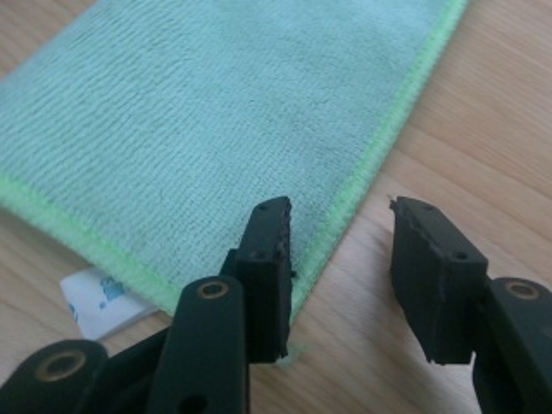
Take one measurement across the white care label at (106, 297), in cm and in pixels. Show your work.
Real size ~ 2.0 cm
Edges: (93, 267), (121, 328)
Size in pixels = sqrt((121 - 93)**2 + (328 - 267)**2) = 67 px
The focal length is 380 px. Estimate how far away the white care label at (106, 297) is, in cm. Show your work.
Depth = focal length * real size / size in pixels = 380 * 2.0 / 67 = 11.3 cm
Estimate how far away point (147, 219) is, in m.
0.102
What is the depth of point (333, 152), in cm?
11.5
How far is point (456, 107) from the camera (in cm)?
13.4
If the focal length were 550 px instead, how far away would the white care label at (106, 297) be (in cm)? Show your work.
Depth = focal length * real size / size in pixels = 550 * 2.0 / 67 = 16.4 cm
